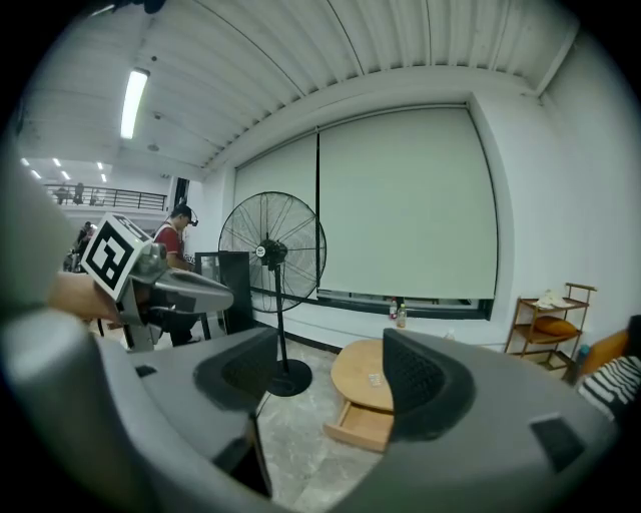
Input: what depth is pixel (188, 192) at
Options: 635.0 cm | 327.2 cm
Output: 327.2 cm
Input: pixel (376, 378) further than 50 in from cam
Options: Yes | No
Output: No
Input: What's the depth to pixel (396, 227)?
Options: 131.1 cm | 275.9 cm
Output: 131.1 cm
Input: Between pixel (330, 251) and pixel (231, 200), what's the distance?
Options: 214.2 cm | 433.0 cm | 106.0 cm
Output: 214.2 cm
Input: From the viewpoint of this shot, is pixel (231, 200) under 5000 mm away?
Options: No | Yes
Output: Yes
